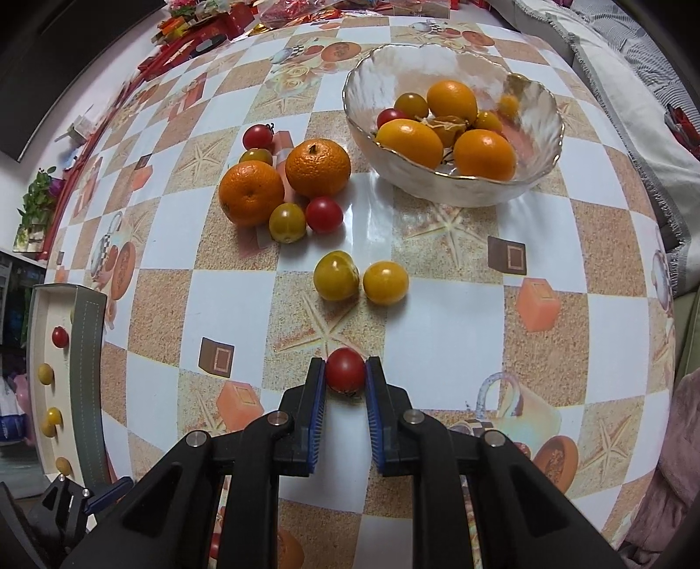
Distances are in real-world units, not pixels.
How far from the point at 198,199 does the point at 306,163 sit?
10.0 cm

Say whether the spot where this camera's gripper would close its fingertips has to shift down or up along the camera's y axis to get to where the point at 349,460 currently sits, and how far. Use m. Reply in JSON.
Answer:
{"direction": "down", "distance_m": 0.046}

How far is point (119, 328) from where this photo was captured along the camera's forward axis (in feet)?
0.539

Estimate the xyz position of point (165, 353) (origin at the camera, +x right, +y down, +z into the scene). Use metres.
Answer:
(-0.121, 0.037, 0.151)

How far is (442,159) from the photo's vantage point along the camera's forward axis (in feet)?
0.406

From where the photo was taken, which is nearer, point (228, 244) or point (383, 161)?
point (383, 161)

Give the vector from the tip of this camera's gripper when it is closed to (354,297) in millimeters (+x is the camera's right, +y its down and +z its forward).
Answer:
(4, -37, 8)

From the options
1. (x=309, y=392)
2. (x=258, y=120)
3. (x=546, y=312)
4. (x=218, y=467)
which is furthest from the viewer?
(x=258, y=120)

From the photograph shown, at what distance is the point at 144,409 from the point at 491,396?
0.743 feet

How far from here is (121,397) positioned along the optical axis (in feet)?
0.500

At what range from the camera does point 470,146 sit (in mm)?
112

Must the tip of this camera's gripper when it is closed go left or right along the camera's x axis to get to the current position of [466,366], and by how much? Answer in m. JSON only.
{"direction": "right", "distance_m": 0.060}

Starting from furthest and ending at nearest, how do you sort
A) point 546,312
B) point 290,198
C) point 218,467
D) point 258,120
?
point 258,120 > point 290,198 > point 546,312 > point 218,467

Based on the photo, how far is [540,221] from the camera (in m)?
0.127

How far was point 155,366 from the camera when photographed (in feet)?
0.494

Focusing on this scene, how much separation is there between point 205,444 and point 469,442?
0.079 metres

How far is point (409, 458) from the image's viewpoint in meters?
0.064

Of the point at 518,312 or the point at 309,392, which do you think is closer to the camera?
the point at 309,392

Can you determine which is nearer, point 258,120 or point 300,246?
point 300,246

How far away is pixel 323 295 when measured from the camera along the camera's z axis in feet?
0.417

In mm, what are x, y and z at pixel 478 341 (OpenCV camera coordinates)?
(68, 21, 122)

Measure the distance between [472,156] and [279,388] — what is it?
0.157 meters

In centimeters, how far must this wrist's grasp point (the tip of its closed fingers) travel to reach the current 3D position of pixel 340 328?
2.3

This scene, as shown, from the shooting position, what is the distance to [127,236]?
0.183 metres

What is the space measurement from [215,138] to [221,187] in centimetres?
10.6

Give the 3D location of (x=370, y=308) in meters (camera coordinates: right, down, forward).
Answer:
(0.014, 0.005, 0.135)

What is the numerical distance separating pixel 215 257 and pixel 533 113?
0.749 feet
